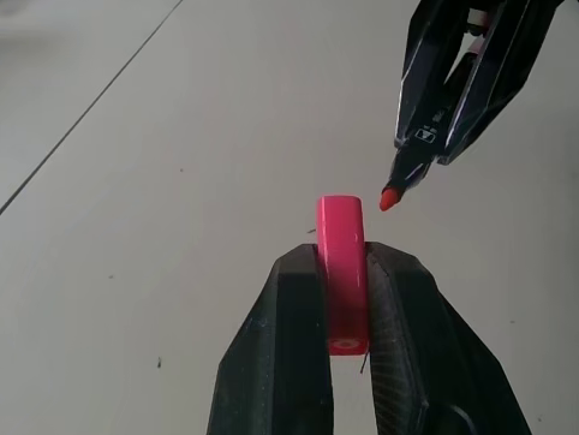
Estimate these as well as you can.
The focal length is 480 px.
Operator: the spot at pixel (114, 344) vs the spot at pixel (397, 270), which is further away
Robot: the spot at pixel (114, 344)
Operator: the cap @ (342, 272) vs the spot at pixel (106, 351), which is further away
Robot: the spot at pixel (106, 351)
Operator: the spot at pixel (543, 10) vs the spot at pixel (324, 347), which is further away
Robot: the spot at pixel (543, 10)
Operator: the spot at pixel (293, 267) vs the spot at pixel (49, 126), which is further away
Robot: the spot at pixel (49, 126)
Operator: For the log: distance between the cap @ (342, 272) and the spot at pixel (543, 10)?
Robot: approx. 10.3 cm
